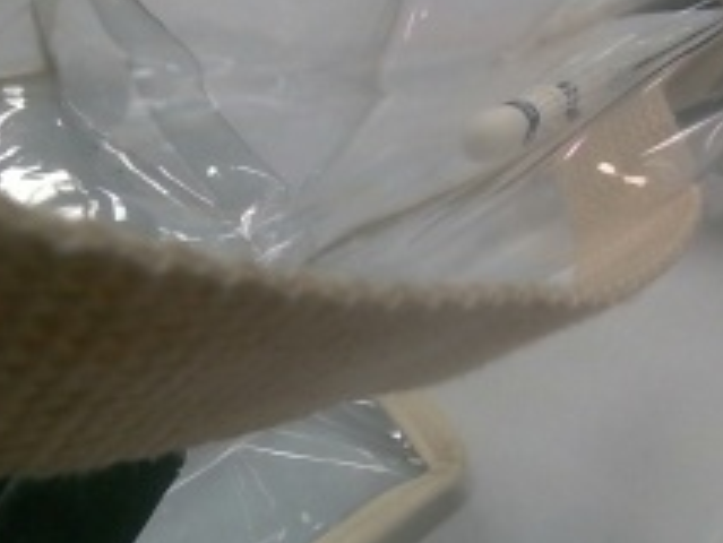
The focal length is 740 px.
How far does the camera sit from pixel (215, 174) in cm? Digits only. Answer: 27.6
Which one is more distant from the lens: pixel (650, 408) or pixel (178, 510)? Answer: pixel (650, 408)
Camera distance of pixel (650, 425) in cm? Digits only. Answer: 20.4
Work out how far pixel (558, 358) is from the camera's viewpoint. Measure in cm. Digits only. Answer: 22.3
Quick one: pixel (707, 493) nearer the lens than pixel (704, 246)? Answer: yep
